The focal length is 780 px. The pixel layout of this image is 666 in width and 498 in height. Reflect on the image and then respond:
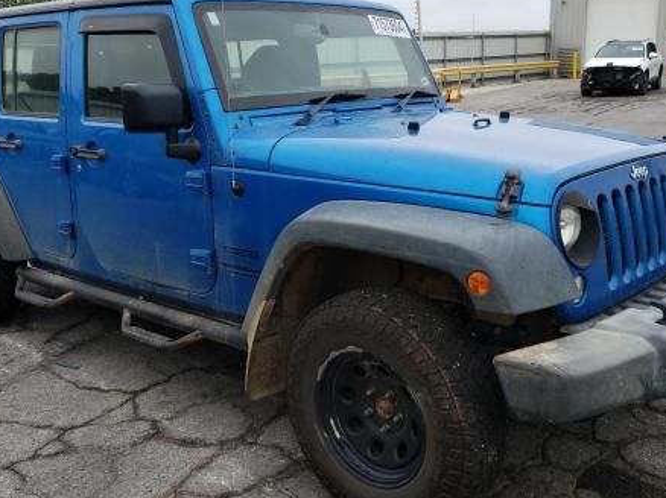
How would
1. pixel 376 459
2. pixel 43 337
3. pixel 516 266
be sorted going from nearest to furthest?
pixel 516 266, pixel 376 459, pixel 43 337

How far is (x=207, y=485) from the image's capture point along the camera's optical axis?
114 inches

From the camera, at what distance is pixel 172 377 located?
152 inches

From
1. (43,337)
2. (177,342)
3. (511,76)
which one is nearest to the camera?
(177,342)

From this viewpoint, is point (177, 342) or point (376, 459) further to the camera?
point (177, 342)

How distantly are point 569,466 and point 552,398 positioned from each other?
1017mm

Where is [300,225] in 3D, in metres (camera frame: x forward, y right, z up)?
(2.58, -0.11, 0.08)

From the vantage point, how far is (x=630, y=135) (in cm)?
322

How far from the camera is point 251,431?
3.30 metres

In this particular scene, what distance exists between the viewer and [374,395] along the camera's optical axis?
2593 millimetres

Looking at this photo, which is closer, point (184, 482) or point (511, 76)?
point (184, 482)

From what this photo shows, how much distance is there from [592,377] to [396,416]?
684mm

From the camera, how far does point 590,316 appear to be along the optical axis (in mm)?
2498

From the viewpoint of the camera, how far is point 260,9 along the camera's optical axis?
11.1ft

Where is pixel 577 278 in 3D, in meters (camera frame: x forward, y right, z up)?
(2.41, 0.75, -0.09)

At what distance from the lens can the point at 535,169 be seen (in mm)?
2426

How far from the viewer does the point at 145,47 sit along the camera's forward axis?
330cm

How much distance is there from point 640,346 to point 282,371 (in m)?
1.32

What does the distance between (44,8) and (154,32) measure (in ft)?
3.10

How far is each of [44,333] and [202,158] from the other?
82.0 inches

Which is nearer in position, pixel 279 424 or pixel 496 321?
pixel 496 321

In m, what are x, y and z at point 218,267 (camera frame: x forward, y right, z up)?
(3.13, -0.46, -0.08)

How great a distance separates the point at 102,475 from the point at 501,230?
179 centimetres
